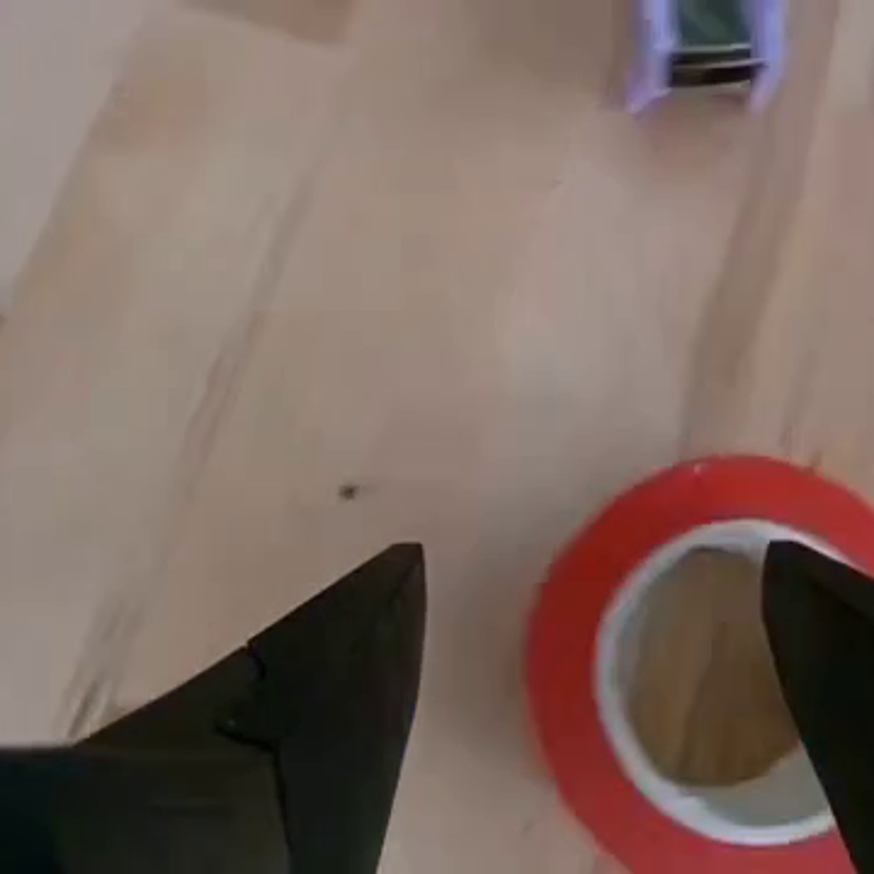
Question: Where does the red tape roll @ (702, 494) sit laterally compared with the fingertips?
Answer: right 15 millimetres

